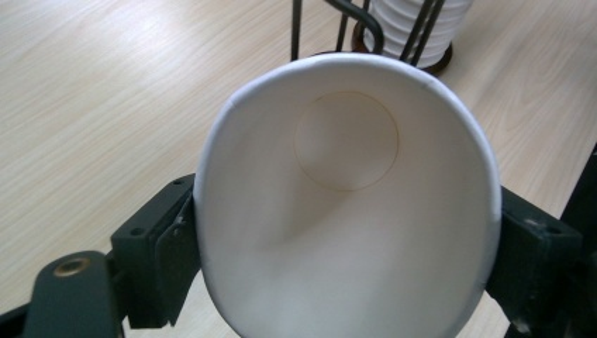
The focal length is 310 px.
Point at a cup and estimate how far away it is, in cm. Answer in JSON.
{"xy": [349, 211], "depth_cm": 13.0}
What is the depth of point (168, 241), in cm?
6.8
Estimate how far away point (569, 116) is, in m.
0.305
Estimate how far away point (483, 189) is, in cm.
7.5
